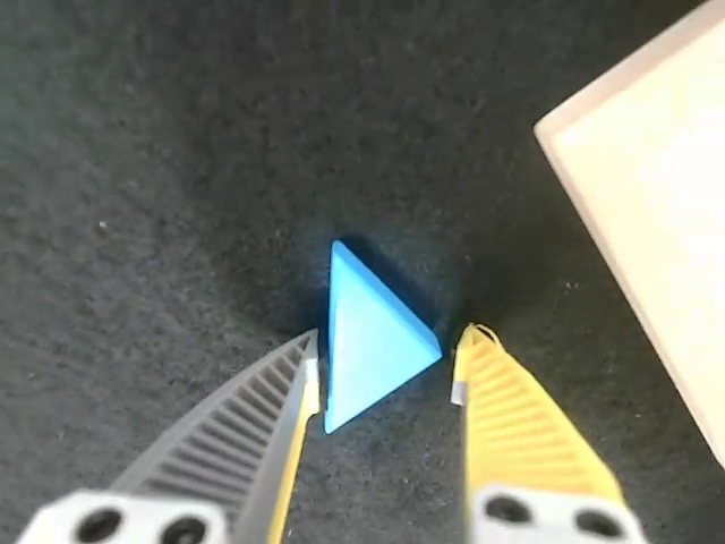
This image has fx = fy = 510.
Query: how far behind the spot at pixel (103, 83), depth-wise, is the spot at pixel (255, 354)? Use mm. Answer in JSON.
Result: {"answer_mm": 29}
Query: Please give distance of the spot at pixel (523, 351) from the spot at pixel (588, 516). Use mm. Answer in JSON.
Result: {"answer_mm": 47}
Query: What's farther from the viewpoint: the spot at pixel (588, 516) or the spot at pixel (523, 351)? Answer in JSON.
Result: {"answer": "spot at pixel (523, 351)"}
Query: Work out how far the spot at pixel (471, 315) is from the camera's viewpoint. Use mm. Answer in JSON.
Result: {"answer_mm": 110}
Query: How far is the spot at pixel (188, 152) from me, looking through this camera? Use mm. Answer in JSON.
Result: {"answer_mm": 85}
Query: Kindly provide the distance between the spot at pixel (188, 152) and the spot at pixel (471, 315). Use mm. Answer in JSON.
Result: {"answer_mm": 65}
